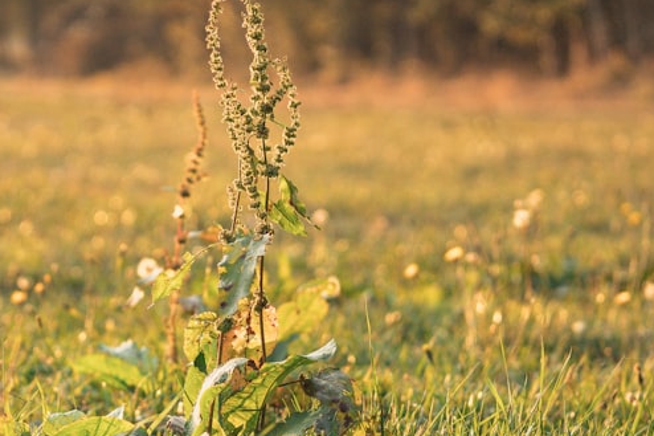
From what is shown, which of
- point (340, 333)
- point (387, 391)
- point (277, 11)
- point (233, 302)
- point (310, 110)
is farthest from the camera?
point (277, 11)

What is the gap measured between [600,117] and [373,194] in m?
9.10

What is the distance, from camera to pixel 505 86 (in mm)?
22365

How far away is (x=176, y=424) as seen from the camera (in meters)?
2.42

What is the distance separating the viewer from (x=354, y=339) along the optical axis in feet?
12.6

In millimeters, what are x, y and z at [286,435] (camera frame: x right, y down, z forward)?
(-78, 420, 2219)

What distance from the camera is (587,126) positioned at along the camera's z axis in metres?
14.5

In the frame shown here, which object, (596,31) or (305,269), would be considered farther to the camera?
(596,31)

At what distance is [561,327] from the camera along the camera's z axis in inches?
160

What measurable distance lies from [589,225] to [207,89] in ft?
57.2

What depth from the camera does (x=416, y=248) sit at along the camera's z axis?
19.0 ft

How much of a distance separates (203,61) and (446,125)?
18.1 meters

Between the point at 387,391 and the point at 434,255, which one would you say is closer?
the point at 387,391

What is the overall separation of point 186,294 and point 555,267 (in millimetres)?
2027

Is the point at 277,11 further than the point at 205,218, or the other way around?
the point at 277,11

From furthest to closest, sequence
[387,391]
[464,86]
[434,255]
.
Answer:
[464,86]
[434,255]
[387,391]

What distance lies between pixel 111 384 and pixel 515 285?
92.6 inches

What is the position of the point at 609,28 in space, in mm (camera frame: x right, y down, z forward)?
(6605, -4408, 27904)

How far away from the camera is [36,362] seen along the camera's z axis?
3423 millimetres

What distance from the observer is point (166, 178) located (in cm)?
897

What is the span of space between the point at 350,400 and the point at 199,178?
90cm

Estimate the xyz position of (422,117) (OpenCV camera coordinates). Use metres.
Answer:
(1.38, -1.45, 17.00)

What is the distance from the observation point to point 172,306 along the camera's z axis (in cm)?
307
